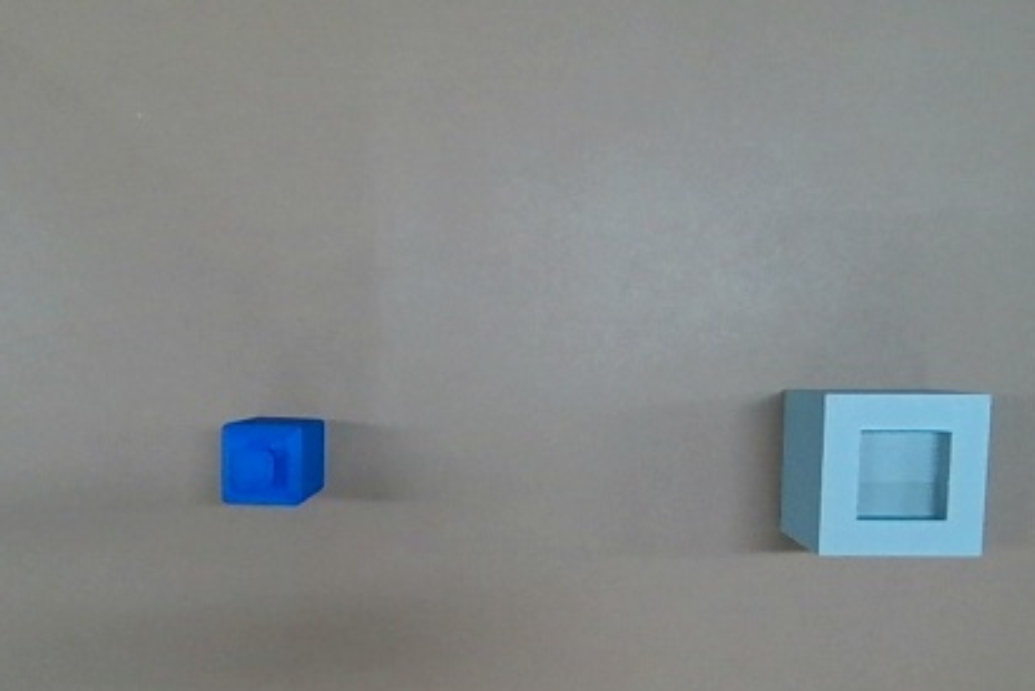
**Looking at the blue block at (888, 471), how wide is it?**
11.0 cm

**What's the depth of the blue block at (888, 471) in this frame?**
53.9 cm

